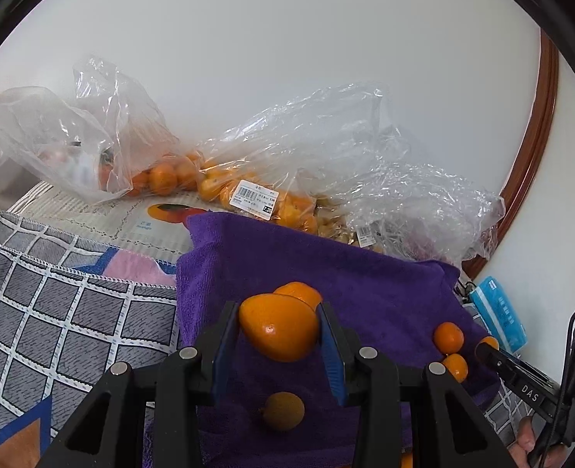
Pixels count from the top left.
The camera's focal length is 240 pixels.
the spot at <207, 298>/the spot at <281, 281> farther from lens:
The spot at <281, 281>
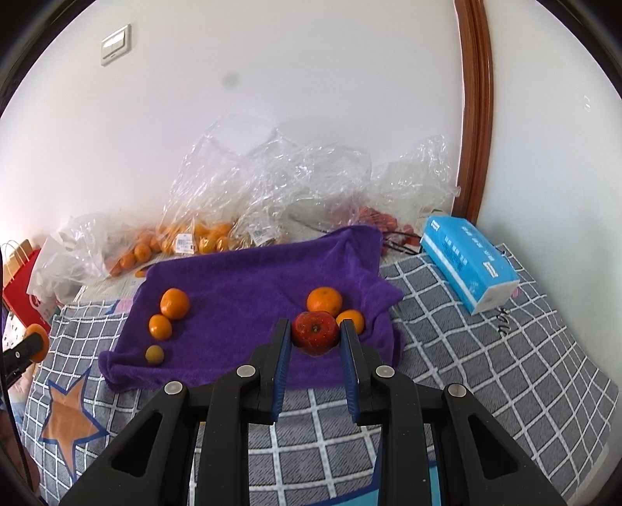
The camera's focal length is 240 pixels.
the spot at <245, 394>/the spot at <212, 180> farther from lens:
The spot at <212, 180>
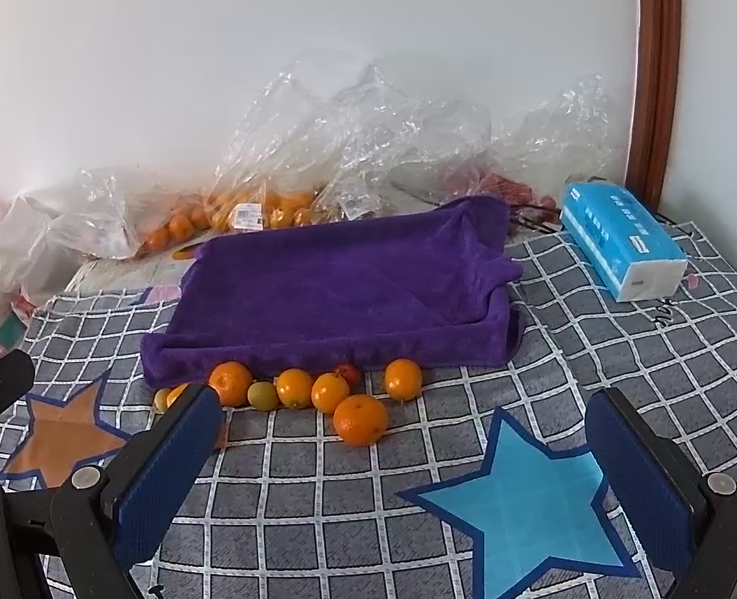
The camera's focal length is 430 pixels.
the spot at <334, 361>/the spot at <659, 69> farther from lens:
The spot at <659, 69>
